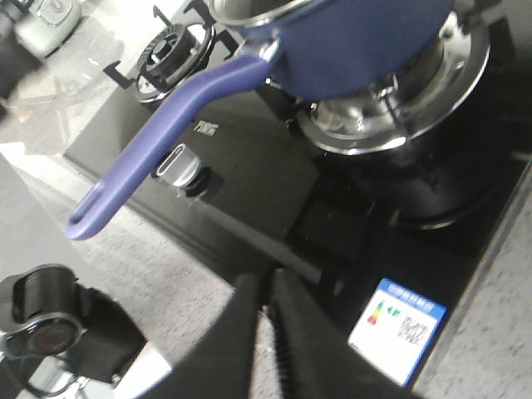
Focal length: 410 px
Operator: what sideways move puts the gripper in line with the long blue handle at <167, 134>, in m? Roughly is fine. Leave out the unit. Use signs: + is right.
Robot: -0.06
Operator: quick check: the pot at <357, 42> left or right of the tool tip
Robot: right
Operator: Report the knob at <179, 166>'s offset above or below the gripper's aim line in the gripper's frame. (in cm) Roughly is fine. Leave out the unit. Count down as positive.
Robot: 6
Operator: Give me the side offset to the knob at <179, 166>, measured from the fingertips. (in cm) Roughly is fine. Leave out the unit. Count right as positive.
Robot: -10
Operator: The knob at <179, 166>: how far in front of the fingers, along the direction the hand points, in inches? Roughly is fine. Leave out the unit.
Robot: 13
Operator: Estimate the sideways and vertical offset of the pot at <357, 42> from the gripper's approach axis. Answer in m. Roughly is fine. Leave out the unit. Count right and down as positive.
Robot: (0.06, -0.07)
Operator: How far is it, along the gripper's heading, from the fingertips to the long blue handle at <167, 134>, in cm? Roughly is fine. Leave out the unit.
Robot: 16
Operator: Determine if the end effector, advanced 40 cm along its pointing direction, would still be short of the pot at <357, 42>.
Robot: No
